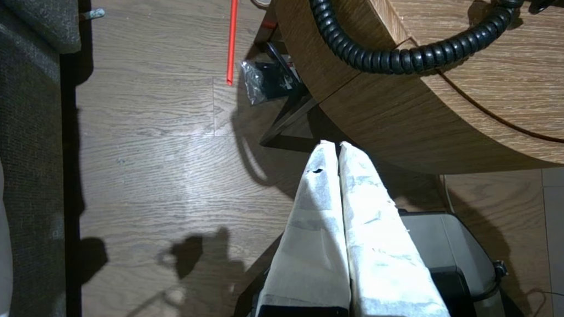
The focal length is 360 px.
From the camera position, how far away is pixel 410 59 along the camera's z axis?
20.6 cm

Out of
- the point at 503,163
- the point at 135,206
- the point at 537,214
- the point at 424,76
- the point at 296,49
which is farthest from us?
the point at 537,214

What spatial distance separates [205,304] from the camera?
2.455 ft

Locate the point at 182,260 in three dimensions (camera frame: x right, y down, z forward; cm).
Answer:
(-20.5, 21.2, 74.8)

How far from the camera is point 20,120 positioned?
0.471m

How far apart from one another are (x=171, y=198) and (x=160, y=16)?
39.1 cm

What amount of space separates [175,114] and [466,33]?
2.171 ft

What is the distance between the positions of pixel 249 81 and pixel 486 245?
748mm

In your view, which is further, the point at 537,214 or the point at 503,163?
the point at 537,214

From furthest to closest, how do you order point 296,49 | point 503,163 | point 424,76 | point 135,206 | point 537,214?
1. point 537,214
2. point 135,206
3. point 296,49
4. point 503,163
5. point 424,76

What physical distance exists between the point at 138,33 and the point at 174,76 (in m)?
0.113

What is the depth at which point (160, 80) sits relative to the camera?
77.8 cm

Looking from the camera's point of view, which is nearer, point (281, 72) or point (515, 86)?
point (515, 86)

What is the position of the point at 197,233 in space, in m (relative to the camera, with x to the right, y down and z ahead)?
(-0.177, 0.159, 0.761)

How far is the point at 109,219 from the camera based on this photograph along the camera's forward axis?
0.726 m

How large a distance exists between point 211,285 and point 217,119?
357 millimetres

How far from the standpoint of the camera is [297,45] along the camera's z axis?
1.118 feet

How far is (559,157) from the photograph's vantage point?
239 millimetres

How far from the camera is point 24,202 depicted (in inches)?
18.45

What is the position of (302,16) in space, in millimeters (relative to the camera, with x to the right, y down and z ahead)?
(18, -120, 304)

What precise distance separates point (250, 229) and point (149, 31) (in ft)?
1.557

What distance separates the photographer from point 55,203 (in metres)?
0.569
